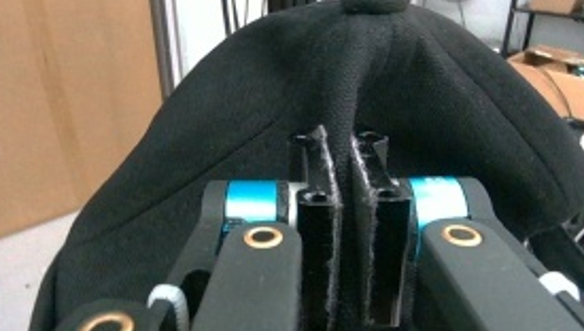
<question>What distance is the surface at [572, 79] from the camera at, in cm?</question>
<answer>183.0cm</answer>
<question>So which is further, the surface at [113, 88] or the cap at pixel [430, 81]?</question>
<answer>the surface at [113, 88]</answer>
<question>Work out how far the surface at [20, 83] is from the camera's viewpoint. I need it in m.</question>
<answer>1.417m</answer>
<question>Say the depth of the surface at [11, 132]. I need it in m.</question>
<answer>1.460m</answer>
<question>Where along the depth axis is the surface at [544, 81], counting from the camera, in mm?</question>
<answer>1860mm</answer>
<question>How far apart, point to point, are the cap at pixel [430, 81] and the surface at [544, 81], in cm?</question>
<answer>199.6cm</answer>
